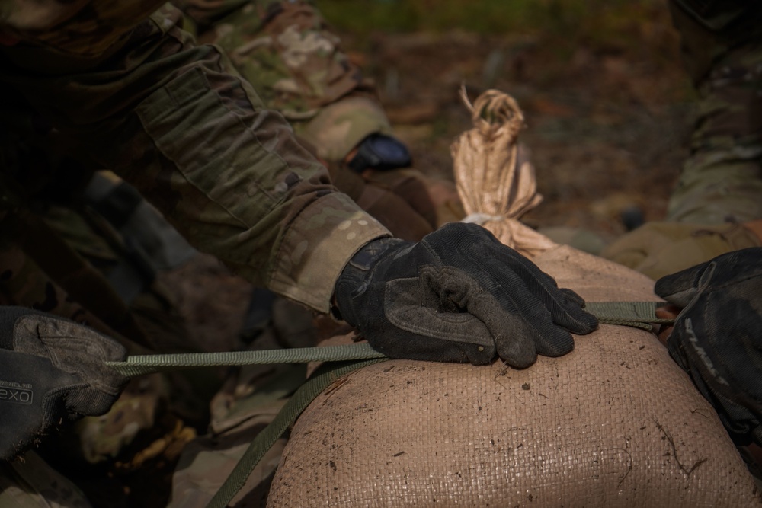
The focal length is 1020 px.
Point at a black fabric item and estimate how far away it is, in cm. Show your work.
Pixel: (459, 301)
Edge pixels: (337, 282), (596, 321)
Size in the image = sqrt((596 - 337)**2 + (321 - 282)**2) = 262 px
Actual size ~ 19.0 cm
Depth = focal length * actual size / size in the image = 1020 * 19.0 / 262 = 74.0 cm
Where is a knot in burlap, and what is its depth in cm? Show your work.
Pixel: (497, 172)
Edge pixels: (481, 94), (519, 251)
Size in the image = sqrt((519 - 481)**2 + (251 - 94)**2) = 162 px
Actual size ~ 15.0 cm
Depth = focal length * actual size / size in the image = 1020 * 15.0 / 162 = 94.4 cm
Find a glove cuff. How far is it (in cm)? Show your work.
Pixel: (360, 276)
Edge pixels: (334, 316), (385, 238)
Size in the image = sqrt((385 - 334)**2 + (316 - 238)**2) = 93 px
Actual size ~ 7.3 cm
Depth = focal length * actual size / size in the image = 1020 * 7.3 / 93 = 80.1 cm
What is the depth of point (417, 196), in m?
1.06
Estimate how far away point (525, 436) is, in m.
0.70
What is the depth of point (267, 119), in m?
0.88
